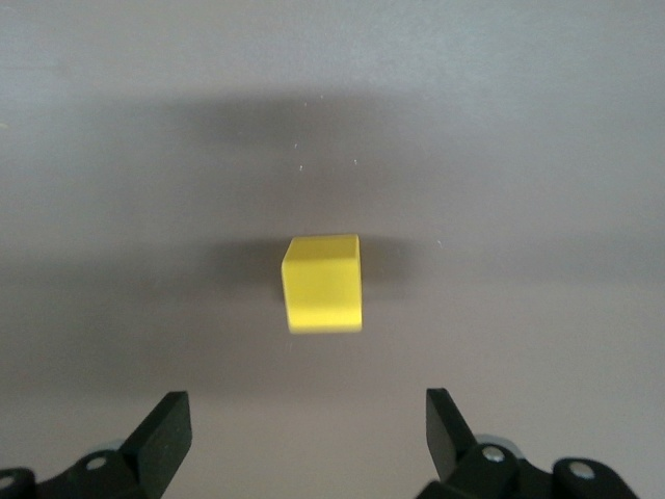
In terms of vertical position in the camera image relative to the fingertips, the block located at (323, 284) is further up.
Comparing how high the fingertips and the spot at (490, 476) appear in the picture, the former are higher.
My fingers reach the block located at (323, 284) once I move 0.00 m to the right, 0.03 m up and 0.11 m forward.
